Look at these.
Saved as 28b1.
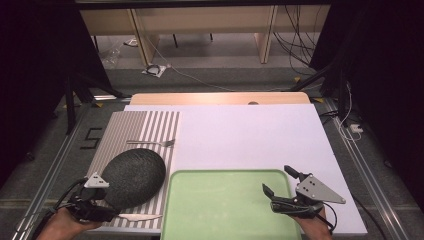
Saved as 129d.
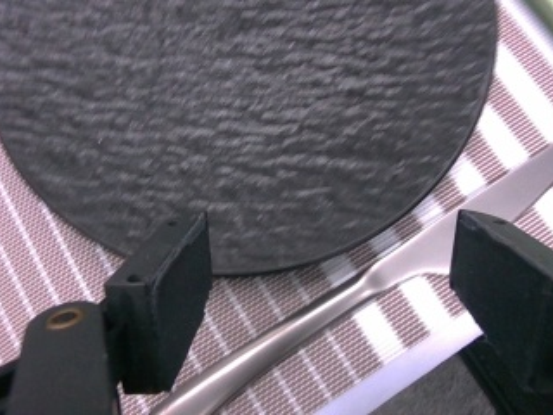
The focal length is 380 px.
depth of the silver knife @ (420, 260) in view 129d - 15.0 cm
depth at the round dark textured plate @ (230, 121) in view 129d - 15.8 cm
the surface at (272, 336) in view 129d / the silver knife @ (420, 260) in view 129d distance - 6.8 cm
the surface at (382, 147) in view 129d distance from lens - 14.4 cm
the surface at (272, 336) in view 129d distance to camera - 15.0 cm
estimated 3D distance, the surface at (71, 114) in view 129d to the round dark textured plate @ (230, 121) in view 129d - 6.6 cm
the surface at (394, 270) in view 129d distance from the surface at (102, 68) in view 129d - 15.1 cm
